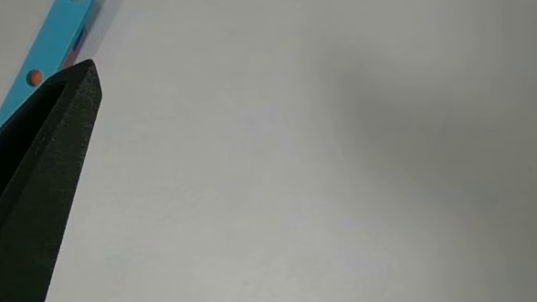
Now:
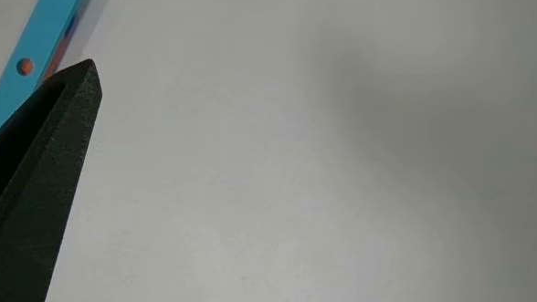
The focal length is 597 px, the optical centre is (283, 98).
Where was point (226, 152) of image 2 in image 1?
[228, 161]
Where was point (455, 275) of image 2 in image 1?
[449, 279]
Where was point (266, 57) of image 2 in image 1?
[267, 70]
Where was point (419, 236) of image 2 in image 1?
[415, 242]
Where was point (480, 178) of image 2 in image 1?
[473, 185]
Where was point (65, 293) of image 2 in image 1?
[71, 298]
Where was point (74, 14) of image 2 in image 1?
[82, 27]
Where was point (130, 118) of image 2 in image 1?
[135, 127]
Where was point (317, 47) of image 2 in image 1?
[316, 60]
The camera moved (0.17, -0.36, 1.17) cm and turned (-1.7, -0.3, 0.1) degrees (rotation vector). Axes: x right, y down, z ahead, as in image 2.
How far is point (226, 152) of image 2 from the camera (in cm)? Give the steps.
In image 1: (228, 161)
Lens distortion: small
Corrected for the turn = (228, 161) rotated by (1.7, 0.3, -0.1) degrees = (231, 143)
Parallax in y = 143 - 152 = -9 px, too small to triangulate
Depth ≈ 28.9 cm
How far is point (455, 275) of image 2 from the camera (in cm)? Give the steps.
In image 1: (449, 279)
Lens distortion: small
Corrected for the turn = (449, 279) rotated by (1.7, 0.3, -0.1) degrees = (451, 260)
Parallax in y = 260 - 275 = -15 px
Pixels from centre = 260 - 98 = 162 px
Depth = (focal length × move down - pixels from centre × move ahead) / parallax = (597 × (-0.36) - 162 × 1.17) / (-15) = (-214.92 - 189.54) / (-15) = -404.46 / (-15) = 27.0 cm
